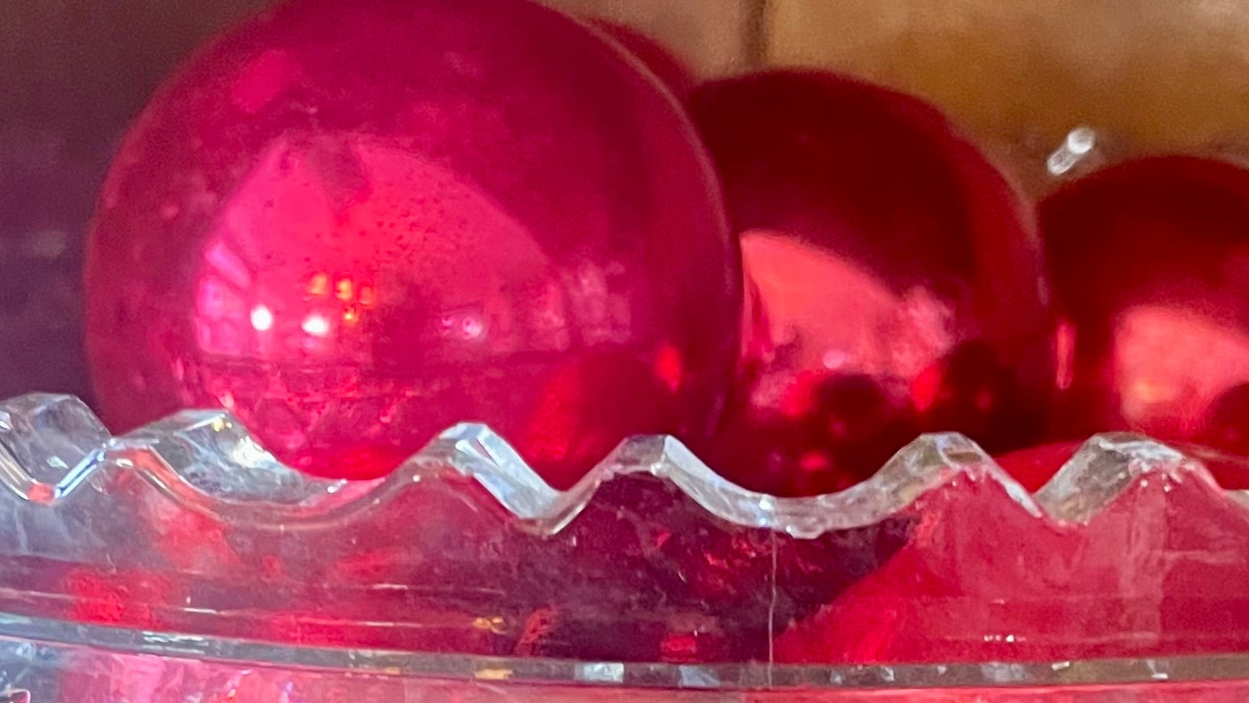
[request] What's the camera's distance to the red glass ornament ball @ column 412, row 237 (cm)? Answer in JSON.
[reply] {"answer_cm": 30.5}
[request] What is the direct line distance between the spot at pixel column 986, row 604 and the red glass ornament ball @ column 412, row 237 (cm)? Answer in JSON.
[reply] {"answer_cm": 6.7}
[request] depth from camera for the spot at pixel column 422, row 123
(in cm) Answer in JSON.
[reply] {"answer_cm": 30.9}
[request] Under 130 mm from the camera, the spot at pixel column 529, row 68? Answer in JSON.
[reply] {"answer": false}
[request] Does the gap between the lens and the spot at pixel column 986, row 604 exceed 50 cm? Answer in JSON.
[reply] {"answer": false}
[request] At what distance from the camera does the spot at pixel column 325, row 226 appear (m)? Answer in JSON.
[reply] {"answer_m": 0.307}
